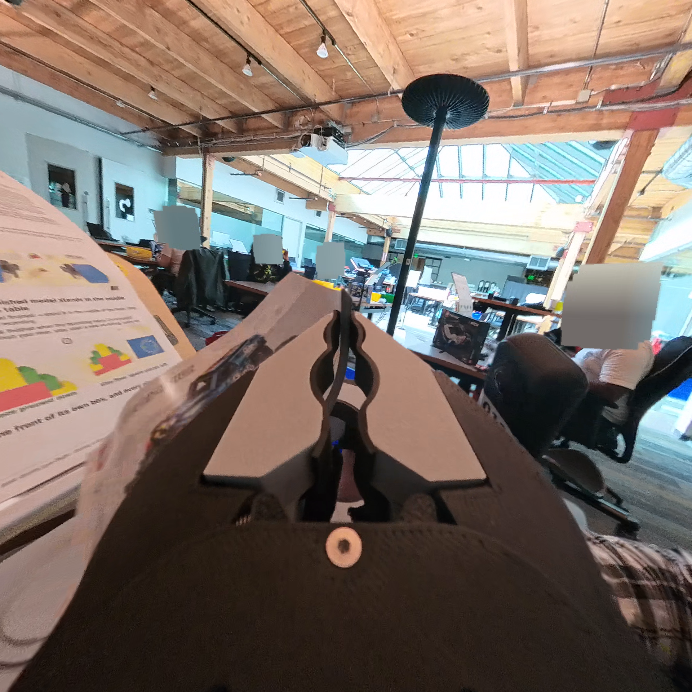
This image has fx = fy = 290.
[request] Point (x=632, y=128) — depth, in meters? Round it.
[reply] The range from the camera to point (x=632, y=128) is 2.9 metres.
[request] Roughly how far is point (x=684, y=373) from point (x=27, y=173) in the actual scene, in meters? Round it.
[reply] Straight-line distance, point (x=684, y=373) to point (x=27, y=173): 8.5 metres.
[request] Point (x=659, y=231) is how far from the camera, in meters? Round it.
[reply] Measured from the camera, point (x=659, y=231) is 4.9 metres away.
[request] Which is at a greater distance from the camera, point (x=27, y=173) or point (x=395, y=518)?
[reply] Depth comparison of point (x=27, y=173) and point (x=395, y=518): the farther is point (x=27, y=173).
